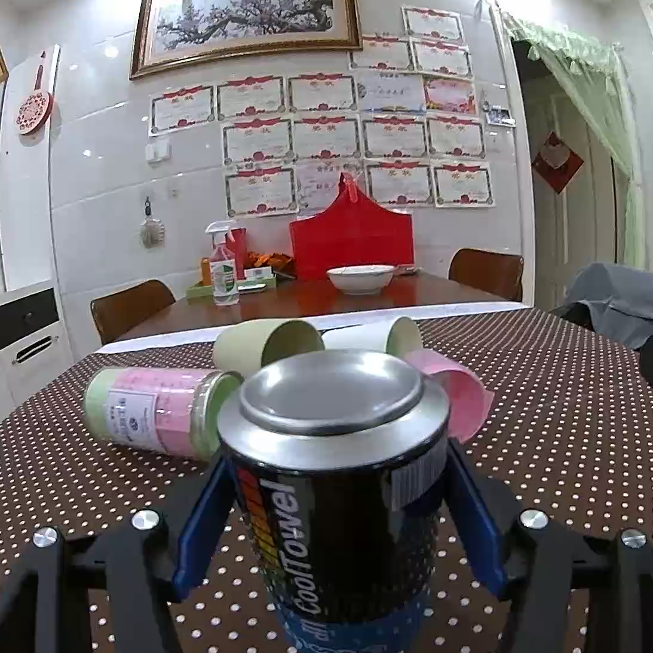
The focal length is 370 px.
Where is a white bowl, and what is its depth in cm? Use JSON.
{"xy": [355, 280], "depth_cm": 85.9}
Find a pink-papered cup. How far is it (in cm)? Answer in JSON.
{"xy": [471, 401], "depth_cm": 24.5}
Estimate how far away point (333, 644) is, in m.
0.100
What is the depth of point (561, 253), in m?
2.083
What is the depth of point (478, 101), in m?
1.271
